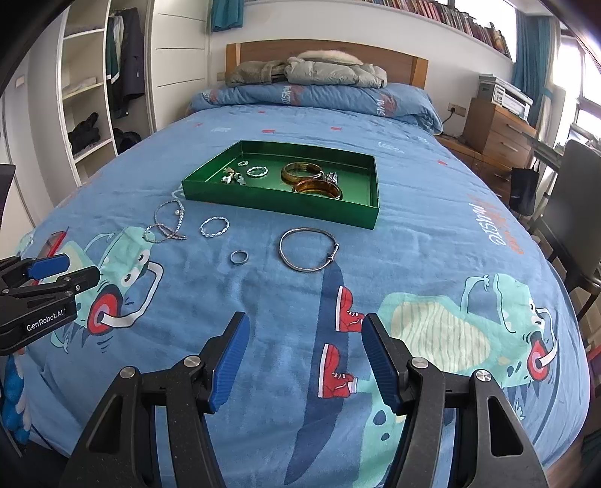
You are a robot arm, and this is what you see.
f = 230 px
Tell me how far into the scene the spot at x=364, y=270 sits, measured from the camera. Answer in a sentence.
The distance from the camera to the spot at x=364, y=270 comes out to 249 millimetres.
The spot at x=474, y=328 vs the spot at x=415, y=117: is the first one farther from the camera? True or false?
false
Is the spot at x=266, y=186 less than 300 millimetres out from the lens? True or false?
false
